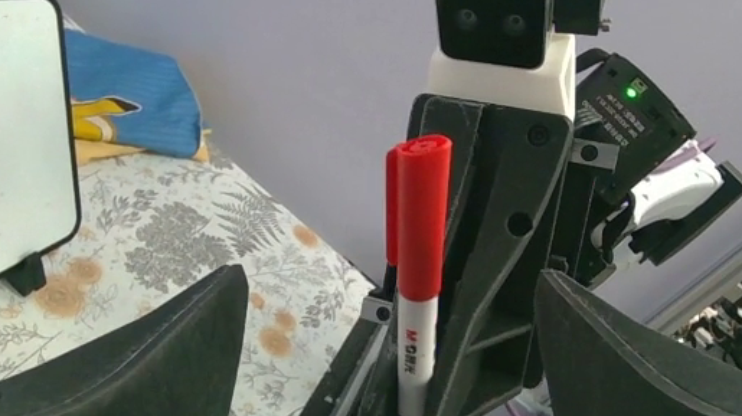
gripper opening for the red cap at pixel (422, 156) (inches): 0.4
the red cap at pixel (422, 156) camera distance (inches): 5.2
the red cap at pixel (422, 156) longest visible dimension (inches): 1.6
